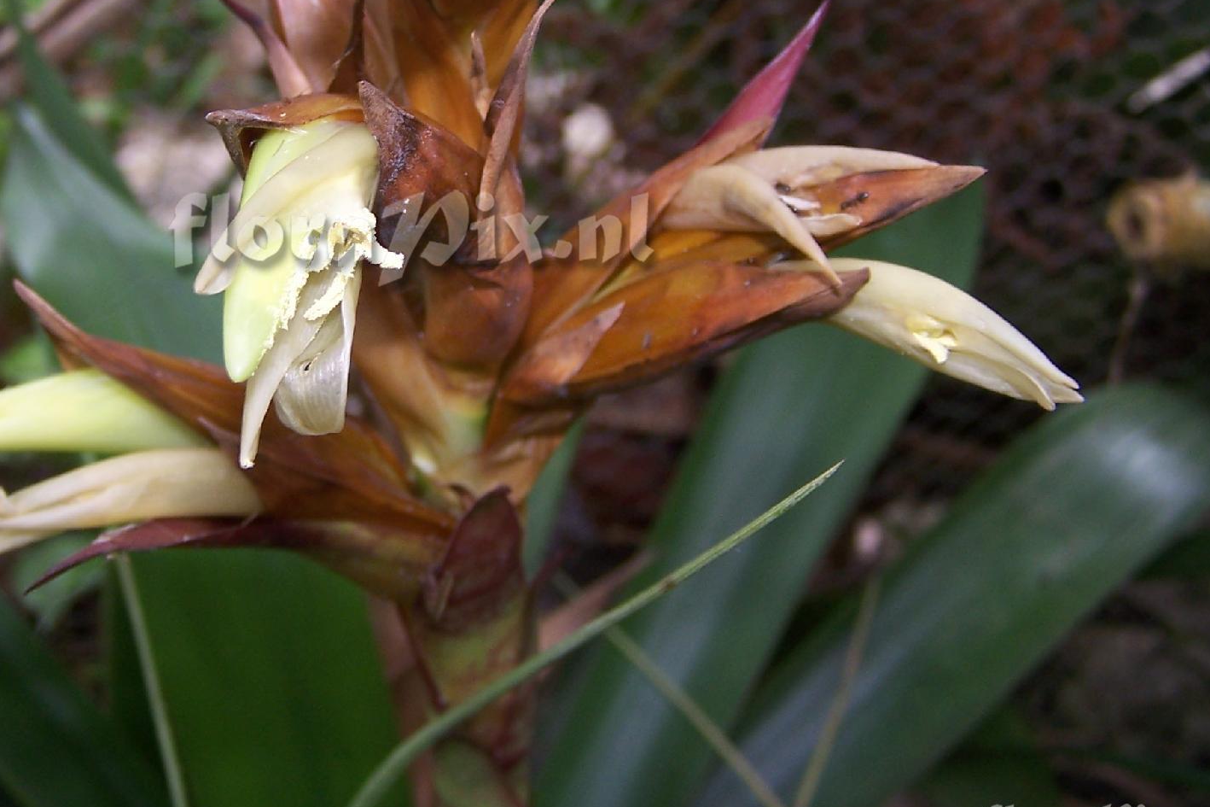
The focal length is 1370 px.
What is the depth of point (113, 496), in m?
0.159
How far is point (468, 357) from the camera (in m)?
0.164
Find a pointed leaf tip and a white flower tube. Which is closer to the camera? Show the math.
Pointed leaf tip: at (770, 80), depth ≈ 17.0 cm
White flower tube: at (296, 273), depth ≈ 13.5 cm
Comparison: 13.5 < 17.0
Closer: white flower tube
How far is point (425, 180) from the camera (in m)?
0.142
